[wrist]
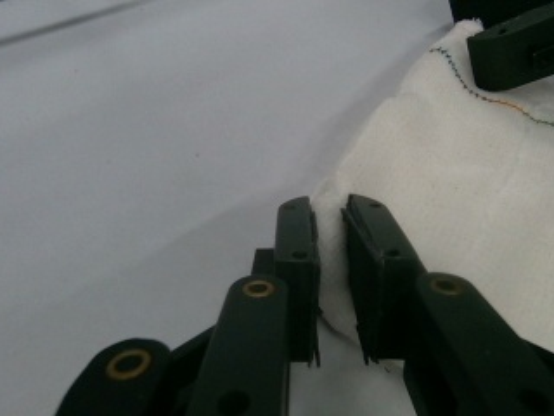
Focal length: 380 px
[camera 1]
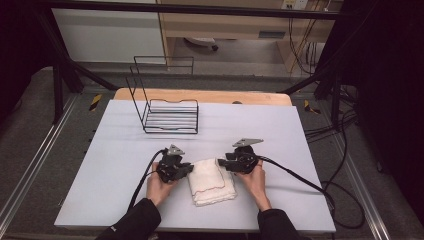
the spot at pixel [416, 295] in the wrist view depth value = 7 cm
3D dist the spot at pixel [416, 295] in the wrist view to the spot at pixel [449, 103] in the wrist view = 8 cm
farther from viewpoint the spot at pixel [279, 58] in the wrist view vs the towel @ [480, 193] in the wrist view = the spot at pixel [279, 58] in the wrist view
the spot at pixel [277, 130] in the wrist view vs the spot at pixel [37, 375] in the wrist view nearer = the spot at pixel [37, 375] in the wrist view
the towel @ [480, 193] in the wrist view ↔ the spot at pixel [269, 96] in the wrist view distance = 8 cm
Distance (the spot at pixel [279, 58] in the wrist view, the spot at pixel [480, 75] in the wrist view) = 8 cm
